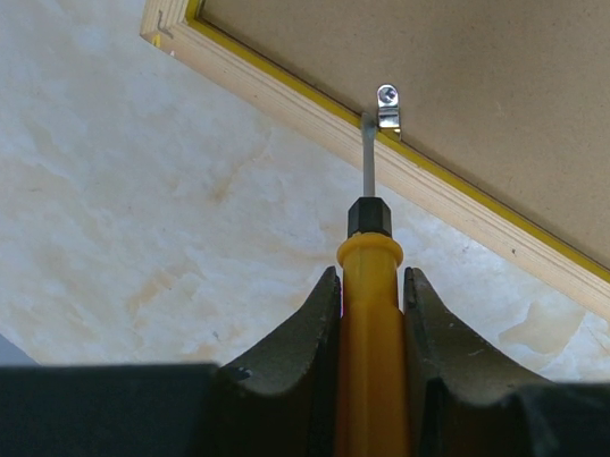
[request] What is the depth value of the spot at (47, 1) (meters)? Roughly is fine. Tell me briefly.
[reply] 0.22 m from the camera.
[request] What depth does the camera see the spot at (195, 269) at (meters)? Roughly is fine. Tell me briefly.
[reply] Around 0.28 m.
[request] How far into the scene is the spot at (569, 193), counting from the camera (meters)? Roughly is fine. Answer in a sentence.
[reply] It's about 0.17 m away.
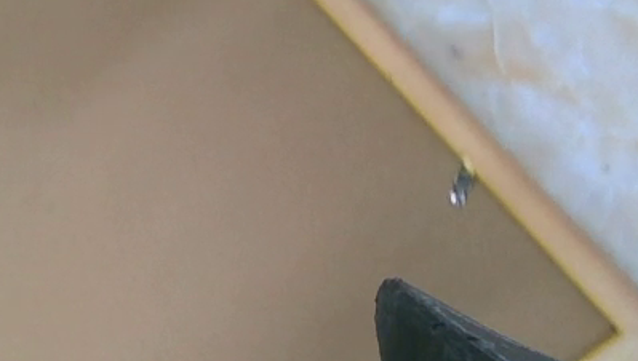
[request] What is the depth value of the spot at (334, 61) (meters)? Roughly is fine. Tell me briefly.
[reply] 0.36 m from the camera.
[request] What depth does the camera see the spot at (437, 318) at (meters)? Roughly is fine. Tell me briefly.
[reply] Around 0.12 m.
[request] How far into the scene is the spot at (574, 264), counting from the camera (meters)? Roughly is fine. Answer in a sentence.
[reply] It's about 0.35 m away.
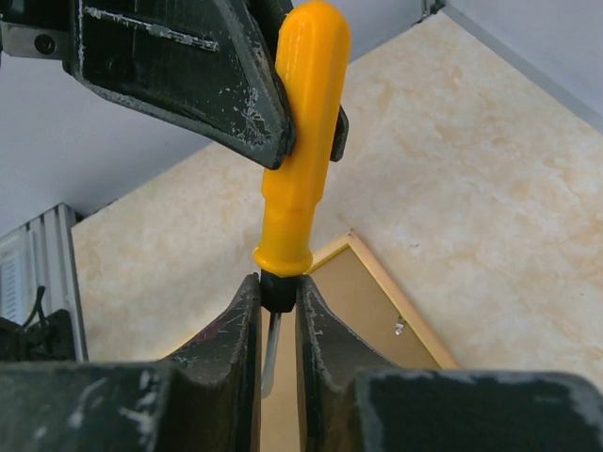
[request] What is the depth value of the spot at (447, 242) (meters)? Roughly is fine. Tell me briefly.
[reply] 0.48 m from the camera.
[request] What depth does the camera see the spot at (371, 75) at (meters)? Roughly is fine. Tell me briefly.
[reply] Around 0.63 m.
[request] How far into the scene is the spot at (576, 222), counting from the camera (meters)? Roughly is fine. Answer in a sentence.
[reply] It's about 0.44 m away.
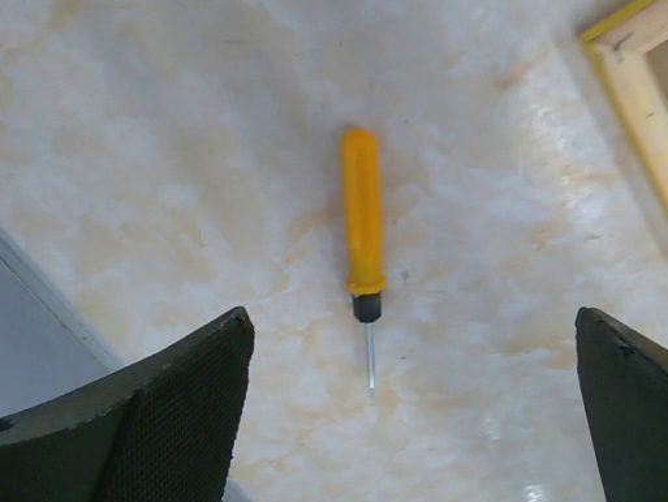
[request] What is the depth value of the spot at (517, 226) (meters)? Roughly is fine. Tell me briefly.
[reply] 0.25 m from the camera.
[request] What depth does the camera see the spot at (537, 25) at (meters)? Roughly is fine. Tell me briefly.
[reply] Around 0.21 m.
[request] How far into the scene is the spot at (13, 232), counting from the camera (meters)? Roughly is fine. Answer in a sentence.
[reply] It's about 0.29 m away.
